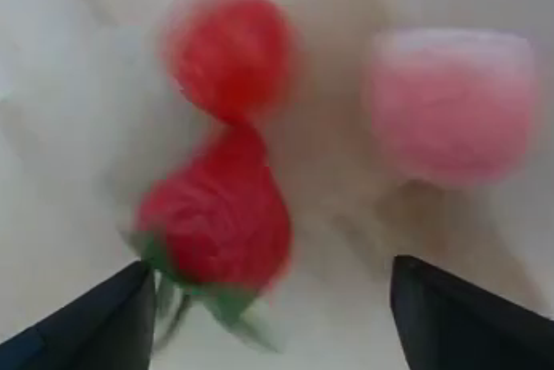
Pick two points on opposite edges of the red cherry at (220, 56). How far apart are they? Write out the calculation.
Physical size: about 2.4 cm
Edges: (165, 56), (290, 56)
Apparent size = 290 - 165 = 125 px
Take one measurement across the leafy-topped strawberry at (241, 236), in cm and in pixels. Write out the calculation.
Physical size: about 3.1 cm
Edges: (155, 267), (291, 219)
Apparent size = sqrt((291 - 155)^2 + (267 - 219)^2) = 144 px
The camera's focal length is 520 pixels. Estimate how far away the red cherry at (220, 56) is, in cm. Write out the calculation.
Distance = focal length * physical size / apparent size = 520 * 2.4 / 125 = 10.0 cm
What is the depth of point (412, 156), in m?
0.091
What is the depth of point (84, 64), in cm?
11.9
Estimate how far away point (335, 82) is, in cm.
10.9
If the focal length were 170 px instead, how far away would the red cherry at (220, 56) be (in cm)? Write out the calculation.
Distance = focal length * physical size / apparent size = 170 * 2.4 / 125 = 3.3 cm
